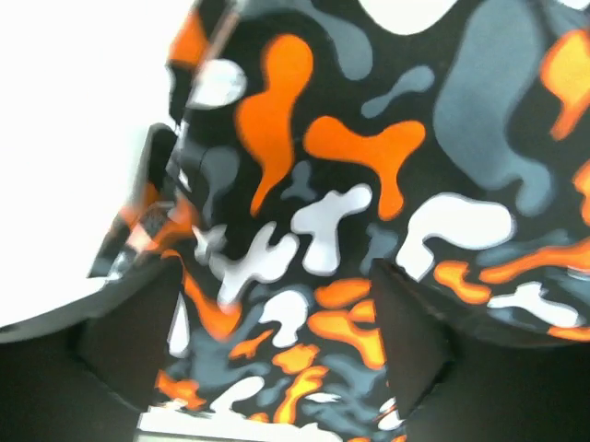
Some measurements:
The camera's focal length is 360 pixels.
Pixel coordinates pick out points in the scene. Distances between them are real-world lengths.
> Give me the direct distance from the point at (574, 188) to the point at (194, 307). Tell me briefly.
About 184 mm, straight-line.
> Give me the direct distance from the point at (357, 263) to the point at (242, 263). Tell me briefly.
About 56 mm, straight-line.
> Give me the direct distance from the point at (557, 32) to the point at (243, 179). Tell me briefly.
About 127 mm, straight-line.
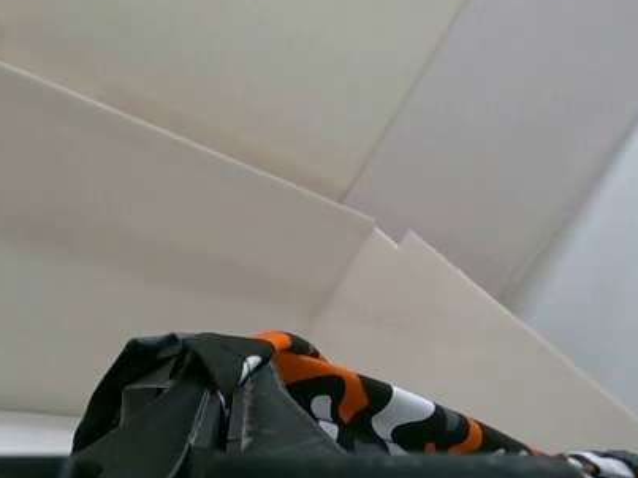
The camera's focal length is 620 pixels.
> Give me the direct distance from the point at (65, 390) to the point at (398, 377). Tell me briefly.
About 593 mm, straight-line.
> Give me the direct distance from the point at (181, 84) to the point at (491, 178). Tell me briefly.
About 784 mm, straight-line.
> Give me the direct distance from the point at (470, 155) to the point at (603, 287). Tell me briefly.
About 503 mm, straight-line.
